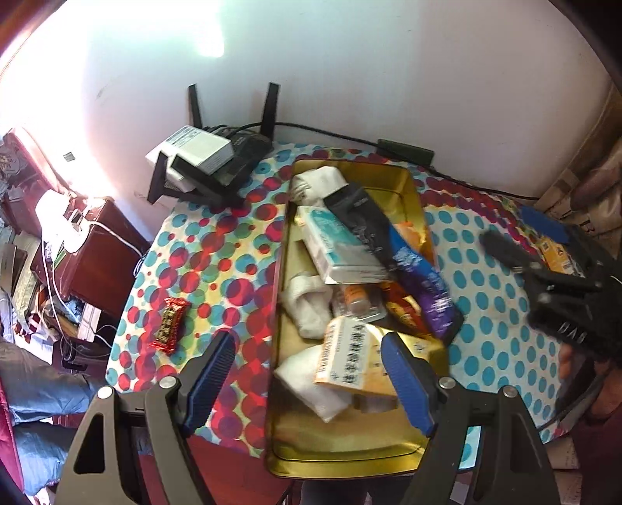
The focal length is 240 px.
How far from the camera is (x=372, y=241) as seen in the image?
17.8 centimetres

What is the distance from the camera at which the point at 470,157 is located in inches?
12.34

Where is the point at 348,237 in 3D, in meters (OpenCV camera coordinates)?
(0.037, -0.027, 0.212)

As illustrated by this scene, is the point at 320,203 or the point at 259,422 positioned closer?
the point at 259,422

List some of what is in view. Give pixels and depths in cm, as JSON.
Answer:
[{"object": "long gold-coloured metal tin", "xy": [417, 201], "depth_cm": 25.0}, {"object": "red-and-teal dotted cloth", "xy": [217, 249], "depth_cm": 28.1}, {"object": "yellow printed paper packet", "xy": [352, 359], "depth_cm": 15.3}, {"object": "black pouch", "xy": [363, 219], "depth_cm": 18.5}]

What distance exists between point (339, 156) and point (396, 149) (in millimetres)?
102

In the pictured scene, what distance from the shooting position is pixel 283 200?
31.4cm

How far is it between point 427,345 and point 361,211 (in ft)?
0.408

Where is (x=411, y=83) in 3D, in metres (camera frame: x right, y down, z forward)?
(0.150, -0.265, 0.243)

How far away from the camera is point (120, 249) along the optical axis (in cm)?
70.4

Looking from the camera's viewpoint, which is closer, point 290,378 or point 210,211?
point 290,378

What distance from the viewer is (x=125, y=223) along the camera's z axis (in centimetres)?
71.9

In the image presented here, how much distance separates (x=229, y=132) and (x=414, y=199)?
28.5 cm

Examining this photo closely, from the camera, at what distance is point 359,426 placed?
0.631ft

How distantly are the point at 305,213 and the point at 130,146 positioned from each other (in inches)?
21.39

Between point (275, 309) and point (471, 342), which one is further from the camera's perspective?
point (471, 342)

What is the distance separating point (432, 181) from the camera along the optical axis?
0.337 m

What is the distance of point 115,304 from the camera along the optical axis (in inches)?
28.12
